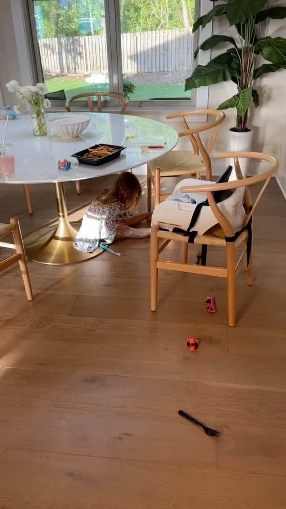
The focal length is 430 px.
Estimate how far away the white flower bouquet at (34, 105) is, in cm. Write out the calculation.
Opposite edges: (13, 80), (46, 135)
Physical span ≈ 36.3 cm
Span in pixels = √((46 − 13)² + (135 − 80)²) = 64 px
Depth = focal length × physical span / span in pixels = 430 × 36.3 / 64 = 243.9 cm
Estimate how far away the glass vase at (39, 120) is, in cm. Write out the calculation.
Opposite edges: (37, 107), (40, 136)
Physical span ≈ 17.0 cm
Span in pixels = √((40 − 37)² + (136 − 107)²) = 29 px
Depth = focal length × physical span / span in pixels = 430 × 17.0 / 29 = 252.1 cm
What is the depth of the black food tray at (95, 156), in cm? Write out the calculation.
Opposite edges: (79, 163), (121, 146)
Physical span ≈ 22.3 cm
Span in pixels = √((121 − 79)² + (163 − 146)²) = 45 px
Depth = focal length × physical span / span in pixels = 430 × 22.3 / 45 = 213.1 cm
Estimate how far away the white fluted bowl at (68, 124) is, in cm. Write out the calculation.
Opposite edges: (47, 122), (89, 122)
Physical span ≈ 23.9 cm
Span in pixels = 89 − 47 = 42 px
Depth = focal length × physical span / span in pixels = 430 × 23.9 / 42 = 244.7 cm
